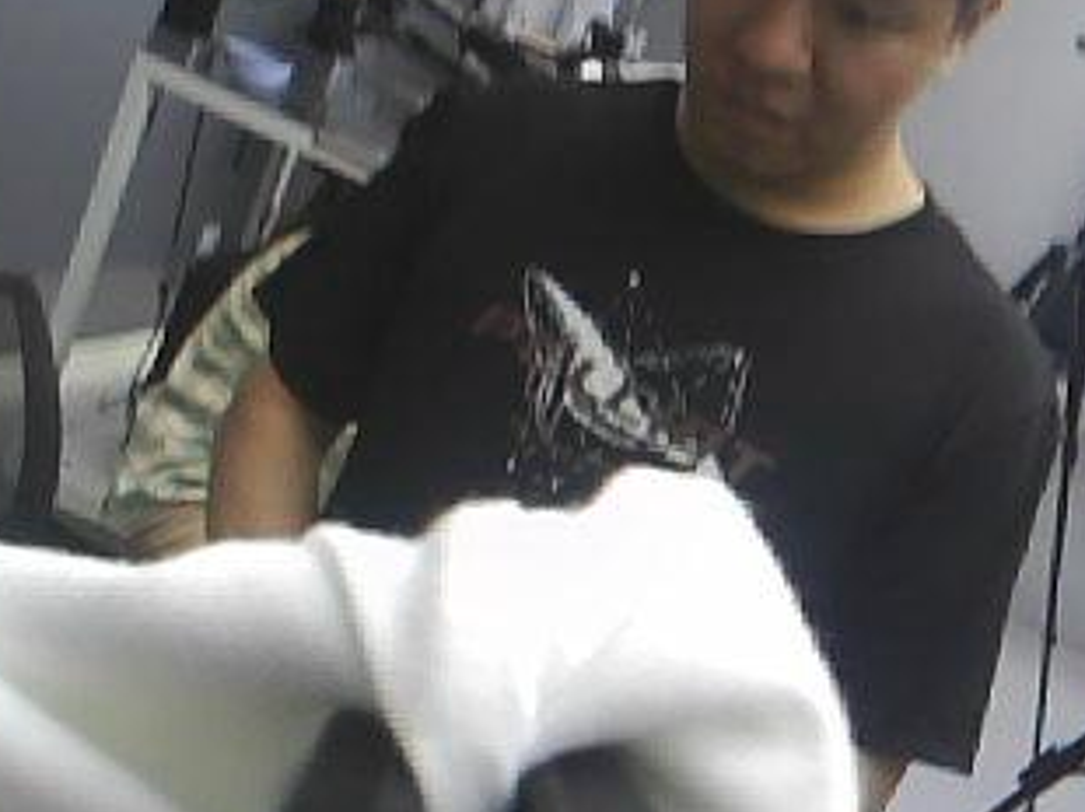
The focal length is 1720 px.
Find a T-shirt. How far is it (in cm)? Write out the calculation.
Pixel: (533, 316)
Edges: (323, 222), (1026, 528)
Size in the image = √((1026 - 323)² + (528 - 222)²) = 767 px
Actual size ≈ 45.7 cm
Depth = focal length × actual size / size in the image = 1720 × 45.7 / 767 = 102.5 cm
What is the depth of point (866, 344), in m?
0.94
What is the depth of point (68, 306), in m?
3.37
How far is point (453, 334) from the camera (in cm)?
101.6
